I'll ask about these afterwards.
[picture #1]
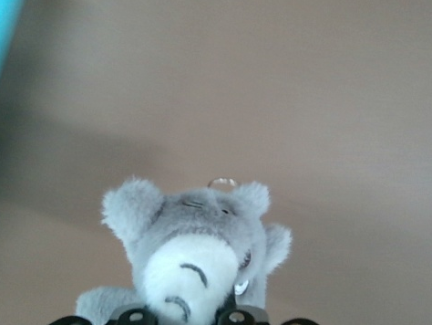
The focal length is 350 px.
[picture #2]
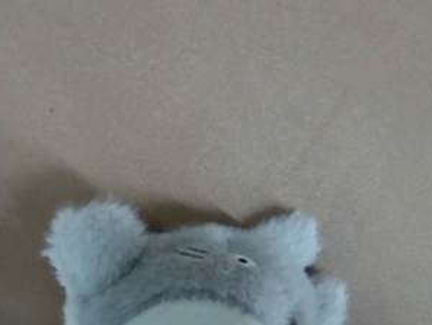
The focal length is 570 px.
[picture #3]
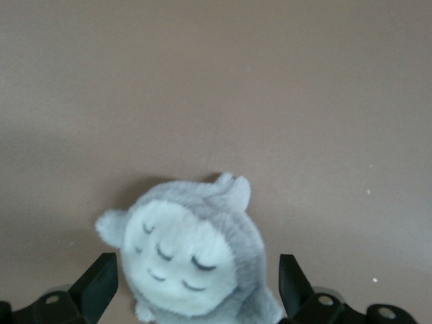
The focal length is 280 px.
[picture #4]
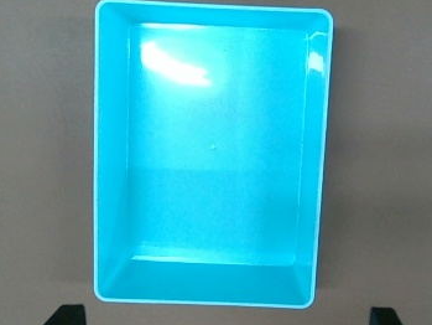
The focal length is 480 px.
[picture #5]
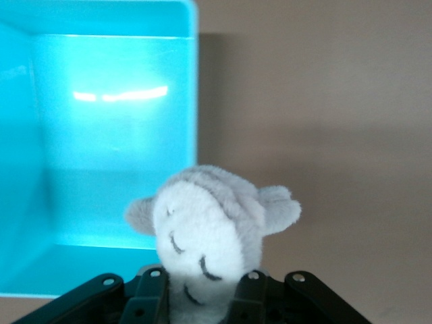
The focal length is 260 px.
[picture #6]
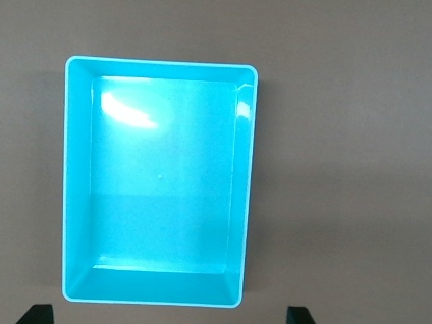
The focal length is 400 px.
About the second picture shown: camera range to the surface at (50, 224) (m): 0.165
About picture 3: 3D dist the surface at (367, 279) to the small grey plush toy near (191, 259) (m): 0.204
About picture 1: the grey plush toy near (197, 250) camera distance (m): 0.144
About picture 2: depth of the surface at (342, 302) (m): 0.196
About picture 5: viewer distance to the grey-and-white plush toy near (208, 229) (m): 0.108
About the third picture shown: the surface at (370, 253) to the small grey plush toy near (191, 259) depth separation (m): 0.118
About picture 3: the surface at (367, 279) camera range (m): 0.255
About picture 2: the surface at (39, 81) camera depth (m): 0.157
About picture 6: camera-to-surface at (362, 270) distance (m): 0.648
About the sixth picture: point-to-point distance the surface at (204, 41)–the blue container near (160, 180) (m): 0.221
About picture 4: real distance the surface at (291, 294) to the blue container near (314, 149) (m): 0.172
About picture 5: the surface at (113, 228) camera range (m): 0.395
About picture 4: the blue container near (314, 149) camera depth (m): 0.544
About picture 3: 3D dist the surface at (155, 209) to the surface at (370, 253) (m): 0.216
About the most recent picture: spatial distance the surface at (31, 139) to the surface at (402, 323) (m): 0.670
